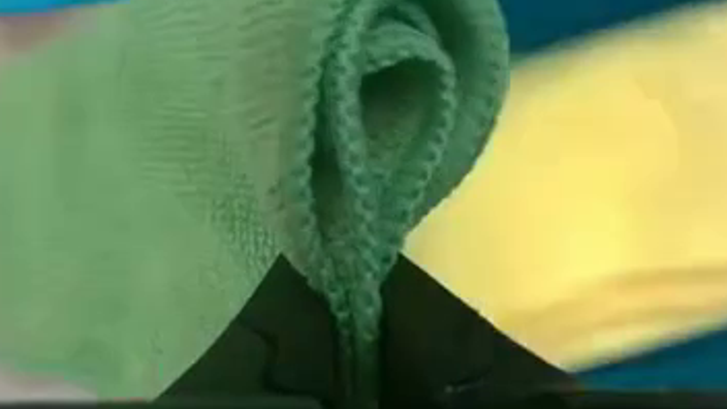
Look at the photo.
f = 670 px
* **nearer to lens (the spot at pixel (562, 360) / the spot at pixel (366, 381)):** the spot at pixel (366, 381)
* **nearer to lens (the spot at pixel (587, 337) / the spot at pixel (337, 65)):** the spot at pixel (337, 65)
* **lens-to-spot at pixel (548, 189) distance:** 22.8 centimeters
